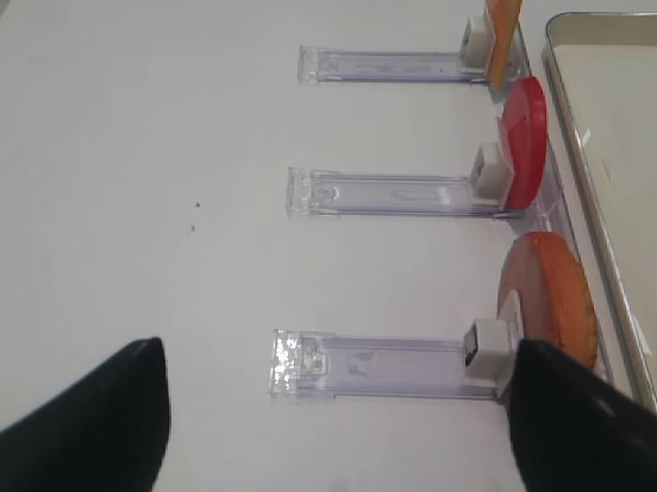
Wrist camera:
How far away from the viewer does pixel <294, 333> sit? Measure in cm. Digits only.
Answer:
34.2
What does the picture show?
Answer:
Three clear plastic tracks lie on a white surface, each with a white block holding an upright coloured piece at its right end, beside a pale tray, with dark blurry gripper fingers at the bottom.
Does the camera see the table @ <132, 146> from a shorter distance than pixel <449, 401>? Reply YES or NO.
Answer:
NO.
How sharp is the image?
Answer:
Slightly soft and low resolution.
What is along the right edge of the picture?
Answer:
It is part of a pale, cream-coloured tray or board with a raised rim.
